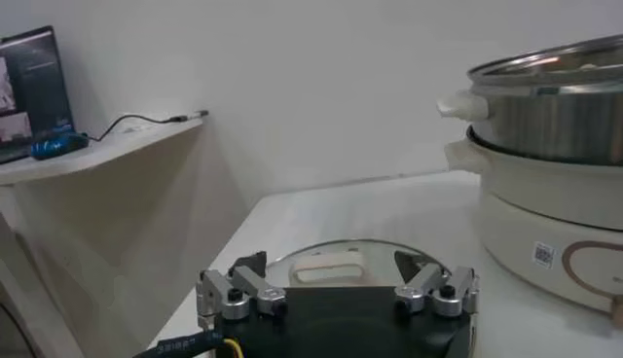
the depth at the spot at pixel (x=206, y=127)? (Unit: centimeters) 73.9
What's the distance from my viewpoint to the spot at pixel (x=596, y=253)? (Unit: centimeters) 25.8
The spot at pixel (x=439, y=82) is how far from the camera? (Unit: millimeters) 629
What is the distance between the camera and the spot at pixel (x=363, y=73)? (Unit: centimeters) 64.8
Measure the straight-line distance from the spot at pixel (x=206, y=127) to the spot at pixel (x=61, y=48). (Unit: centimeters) 39.0
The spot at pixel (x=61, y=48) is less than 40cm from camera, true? no
